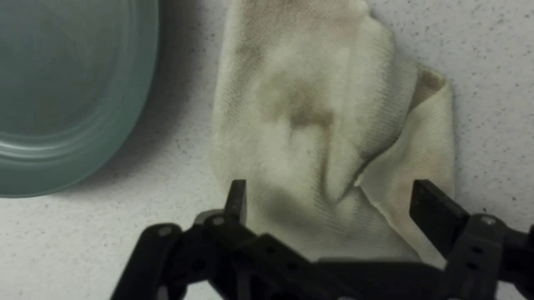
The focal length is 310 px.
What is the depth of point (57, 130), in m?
0.219
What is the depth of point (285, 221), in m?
0.178
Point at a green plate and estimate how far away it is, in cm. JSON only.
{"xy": [78, 45], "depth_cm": 19.7}
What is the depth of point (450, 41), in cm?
17.1
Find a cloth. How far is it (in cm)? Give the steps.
Position in the image: (332, 109)
Edge pixels: (213, 123), (452, 135)
Span in the image = sqrt((452 - 213)**2 + (135 - 123)**2) = 239 px
Actual span ~ 13.9 cm
Depth = focal length * actual span / span in the image = 310 * 13.9 / 239 = 18.0 cm
